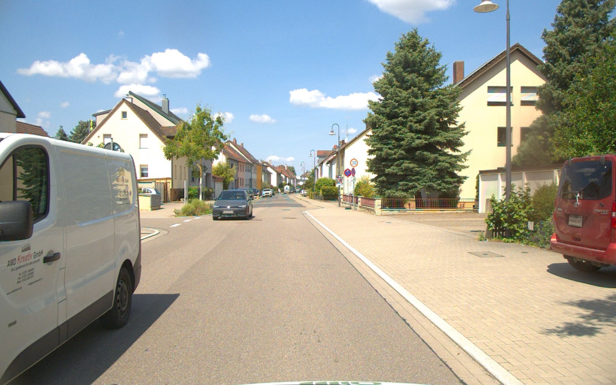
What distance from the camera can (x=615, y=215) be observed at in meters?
7.55

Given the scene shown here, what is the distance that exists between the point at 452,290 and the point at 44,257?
592 centimetres

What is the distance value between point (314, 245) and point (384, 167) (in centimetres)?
1789

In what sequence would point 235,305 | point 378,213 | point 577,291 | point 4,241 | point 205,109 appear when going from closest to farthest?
point 4,241, point 235,305, point 577,291, point 378,213, point 205,109

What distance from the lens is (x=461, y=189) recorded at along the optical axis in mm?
36918

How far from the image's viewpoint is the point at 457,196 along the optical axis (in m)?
36.9

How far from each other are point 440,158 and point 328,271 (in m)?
22.0

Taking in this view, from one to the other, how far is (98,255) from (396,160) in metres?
27.5

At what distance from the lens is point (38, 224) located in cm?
350

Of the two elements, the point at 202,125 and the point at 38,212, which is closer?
the point at 38,212

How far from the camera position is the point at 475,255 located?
37.9ft

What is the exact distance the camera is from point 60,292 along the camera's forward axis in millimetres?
4060

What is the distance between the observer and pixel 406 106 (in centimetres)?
3145

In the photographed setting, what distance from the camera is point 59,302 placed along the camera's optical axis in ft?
13.3

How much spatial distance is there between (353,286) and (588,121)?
9867 mm

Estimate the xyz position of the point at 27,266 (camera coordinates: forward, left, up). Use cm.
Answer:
(355, 196, -51)

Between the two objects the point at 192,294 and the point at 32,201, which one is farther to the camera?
the point at 192,294

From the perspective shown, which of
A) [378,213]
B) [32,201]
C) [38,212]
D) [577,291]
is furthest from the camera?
[378,213]

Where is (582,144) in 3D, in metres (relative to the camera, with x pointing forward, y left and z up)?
(13.77, -7.16, 1.13)

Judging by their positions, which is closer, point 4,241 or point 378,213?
point 4,241

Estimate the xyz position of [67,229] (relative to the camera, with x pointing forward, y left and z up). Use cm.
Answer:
(425, 201, -32)

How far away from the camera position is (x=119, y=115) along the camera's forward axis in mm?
52971

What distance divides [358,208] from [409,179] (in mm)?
6679
